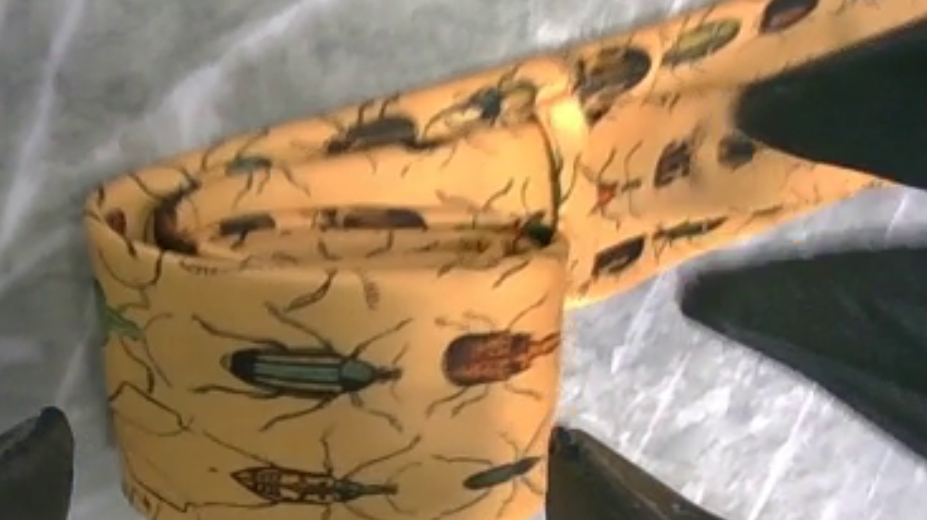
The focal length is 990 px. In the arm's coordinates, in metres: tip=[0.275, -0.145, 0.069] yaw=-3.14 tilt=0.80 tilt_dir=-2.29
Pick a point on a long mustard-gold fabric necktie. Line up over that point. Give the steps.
Long mustard-gold fabric necktie: pixel (334, 289)
Going straight down, the gripper lands at: (270, 419)
Error right in the image ≈ 0.008 m
Error up in the image ≈ 0.022 m
Image right, in the arm's axes = (cos(yaw), sin(yaw)) = (cos(-3.14), sin(-3.14)) = (-1.000, -0.002)
Image up, in the arm's axes = (-sin(yaw), cos(yaw)) = (0.002, -1.000)
Move = error right · image right + error up · image up = 0.008 · (-1.000, -0.002) + 0.022 · (0.002, -1.000) = (-0.008, -0.022) m
New position = tip + move = (0.275, -0.145) + (-0.008, -0.022) = (0.267, -0.167) m
Distance to move = √((-0.008)² + (-0.022)²) = 0.023 m
Lined up before the move (within 0.02 m)? 0.023 ≥ 0.02, so no
